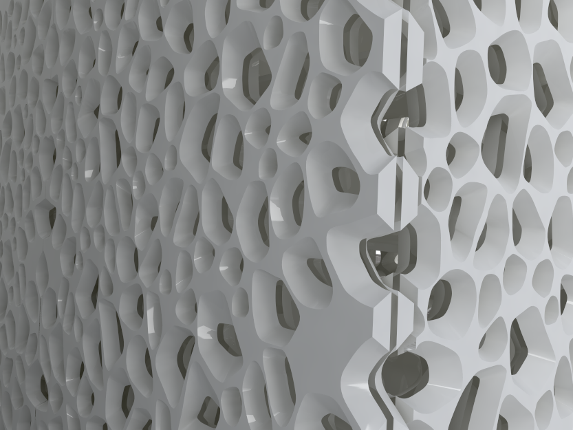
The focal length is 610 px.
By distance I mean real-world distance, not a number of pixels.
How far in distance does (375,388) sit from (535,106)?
803 mm

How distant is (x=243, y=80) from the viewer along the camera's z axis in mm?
1707

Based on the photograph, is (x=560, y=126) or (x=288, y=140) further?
(x=560, y=126)

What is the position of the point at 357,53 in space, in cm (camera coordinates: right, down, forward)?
(16, -37, 138)

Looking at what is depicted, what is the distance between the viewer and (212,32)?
169cm

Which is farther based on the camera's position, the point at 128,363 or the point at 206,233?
the point at 128,363

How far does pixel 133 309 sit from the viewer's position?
2.11 metres

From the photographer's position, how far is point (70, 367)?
2.49m

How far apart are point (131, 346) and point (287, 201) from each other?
0.91 meters

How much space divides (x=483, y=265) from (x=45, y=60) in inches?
88.9

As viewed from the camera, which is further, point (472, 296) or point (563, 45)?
point (563, 45)

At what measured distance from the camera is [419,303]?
1.26 metres

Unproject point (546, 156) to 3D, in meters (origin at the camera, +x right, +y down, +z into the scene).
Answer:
(0.69, -0.15, 1.58)

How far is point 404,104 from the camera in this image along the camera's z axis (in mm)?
2166

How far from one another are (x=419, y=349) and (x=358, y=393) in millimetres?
174

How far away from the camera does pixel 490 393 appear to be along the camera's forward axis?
146 centimetres

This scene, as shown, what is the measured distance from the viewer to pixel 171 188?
1.87 m

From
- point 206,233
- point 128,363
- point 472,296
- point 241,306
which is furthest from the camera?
point 128,363

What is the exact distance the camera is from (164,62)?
76.2 inches

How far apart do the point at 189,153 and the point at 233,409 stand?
73 cm

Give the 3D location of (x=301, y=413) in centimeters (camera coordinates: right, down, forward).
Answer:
(3, 43, 135)

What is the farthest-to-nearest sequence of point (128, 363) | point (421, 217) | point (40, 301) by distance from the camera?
1. point (40, 301)
2. point (128, 363)
3. point (421, 217)

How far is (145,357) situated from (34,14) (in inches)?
72.6
